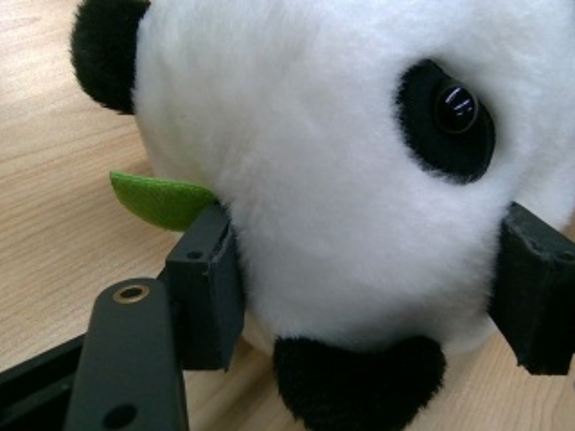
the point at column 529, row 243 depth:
7.1 centimeters
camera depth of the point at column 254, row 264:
8.8 centimeters
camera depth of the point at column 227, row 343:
8.0 centimeters
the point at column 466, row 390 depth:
13.5 centimeters
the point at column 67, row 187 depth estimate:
14.7 centimeters
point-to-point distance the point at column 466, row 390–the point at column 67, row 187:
16.2 centimeters
